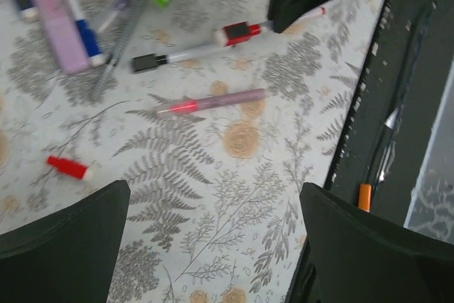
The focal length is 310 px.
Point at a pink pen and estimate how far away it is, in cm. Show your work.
Pixel: (75, 64)
Endpoints: (43, 26), (70, 15)
Span in the image = sqrt((70 - 43)**2 + (26 - 15)**2) = 29 px
Actual span ~ 2.4 cm
Distance = focal length * actual span / span in the image = 310 * 2.4 / 29 = 25.7 cm
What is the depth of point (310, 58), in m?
0.344
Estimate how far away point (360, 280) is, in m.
0.088
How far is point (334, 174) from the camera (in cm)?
35.9
